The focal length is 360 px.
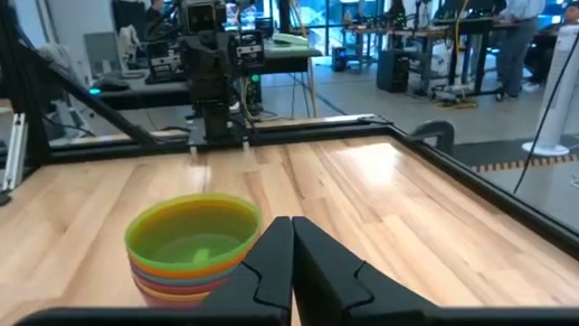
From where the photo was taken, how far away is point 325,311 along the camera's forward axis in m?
0.07

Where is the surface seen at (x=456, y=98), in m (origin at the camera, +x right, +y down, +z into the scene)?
(1.816, -0.707, 4.112)

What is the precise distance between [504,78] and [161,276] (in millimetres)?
4615

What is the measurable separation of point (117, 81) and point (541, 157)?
2.88 meters

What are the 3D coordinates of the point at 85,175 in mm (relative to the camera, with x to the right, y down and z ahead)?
(-373, 22, 633)

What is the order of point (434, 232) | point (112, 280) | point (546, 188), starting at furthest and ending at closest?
point (546, 188) > point (434, 232) > point (112, 280)

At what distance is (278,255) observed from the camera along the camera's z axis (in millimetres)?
77

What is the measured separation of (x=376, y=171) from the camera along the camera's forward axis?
2.030ft

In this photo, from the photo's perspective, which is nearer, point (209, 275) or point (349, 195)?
point (209, 275)

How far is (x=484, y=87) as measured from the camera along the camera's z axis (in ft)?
14.16

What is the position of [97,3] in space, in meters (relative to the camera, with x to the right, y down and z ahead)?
(-2.490, -2.060, 4.526)

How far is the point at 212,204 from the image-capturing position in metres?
0.34

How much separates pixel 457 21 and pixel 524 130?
1.37 m

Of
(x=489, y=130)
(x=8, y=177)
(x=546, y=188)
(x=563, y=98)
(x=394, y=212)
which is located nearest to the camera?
(x=394, y=212)

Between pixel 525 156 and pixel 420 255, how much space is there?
107.22 inches

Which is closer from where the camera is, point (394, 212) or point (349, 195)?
point (394, 212)

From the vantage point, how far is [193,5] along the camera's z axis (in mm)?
549

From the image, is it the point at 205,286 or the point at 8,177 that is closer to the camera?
the point at 205,286

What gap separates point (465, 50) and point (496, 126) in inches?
48.70

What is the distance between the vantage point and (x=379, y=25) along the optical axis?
4.74 metres

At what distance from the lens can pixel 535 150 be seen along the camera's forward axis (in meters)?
2.80

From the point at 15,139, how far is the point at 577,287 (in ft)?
2.76

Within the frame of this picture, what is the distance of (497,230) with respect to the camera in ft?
1.47
